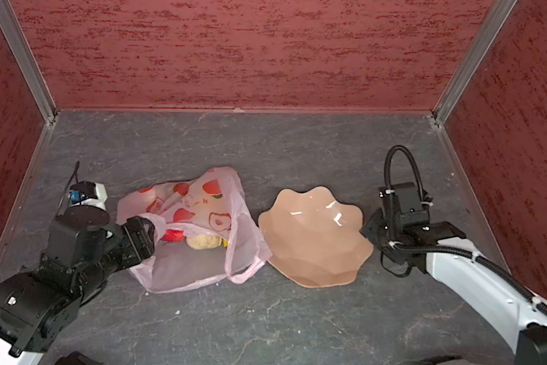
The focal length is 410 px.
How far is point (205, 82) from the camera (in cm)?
118.7
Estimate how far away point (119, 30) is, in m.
1.051
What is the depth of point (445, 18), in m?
1.032
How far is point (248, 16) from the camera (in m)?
1.015
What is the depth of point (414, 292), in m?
0.897
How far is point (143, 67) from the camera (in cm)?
115.1
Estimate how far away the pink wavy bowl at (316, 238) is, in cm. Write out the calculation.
Endpoints: (302, 190), (331, 286)
Actual span ≈ 22.7 cm
Apparent span = sqrt((331 - 302)^2 + (286 - 190)^2) = 100 px
Distance = focal length * actual span / apparent span = 410 * 22.7 / 100 = 93.1 cm
